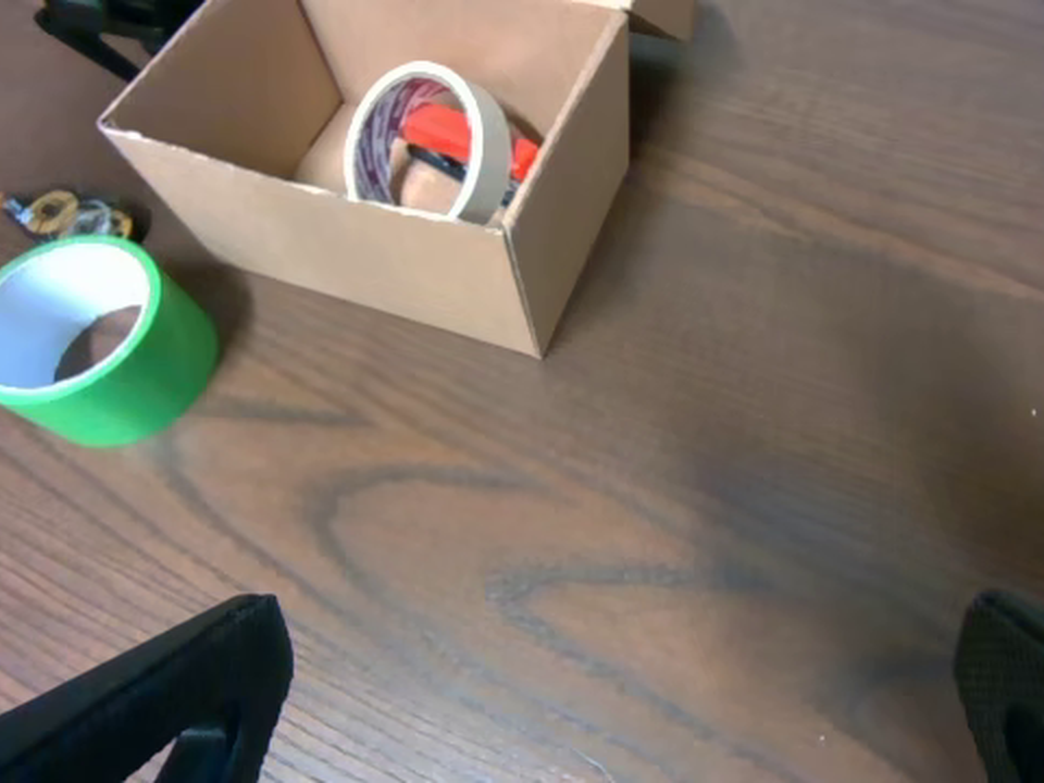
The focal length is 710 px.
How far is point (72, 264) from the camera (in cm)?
33.5
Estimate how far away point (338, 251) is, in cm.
31.8
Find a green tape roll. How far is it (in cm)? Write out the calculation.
Location: (85, 275)
Endpoints: (5, 267), (165, 427)
Size in pixels = √((165 - 5)² + (427 - 267)²) = 226 px
Actual size ≈ 10.0 cm
Distance = focal length · actual size / size in pixels = 710 · 10.0 / 226 = 31.4 cm
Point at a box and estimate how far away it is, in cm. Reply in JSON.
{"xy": [229, 118], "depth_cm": 35.5}
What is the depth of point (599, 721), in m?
0.277
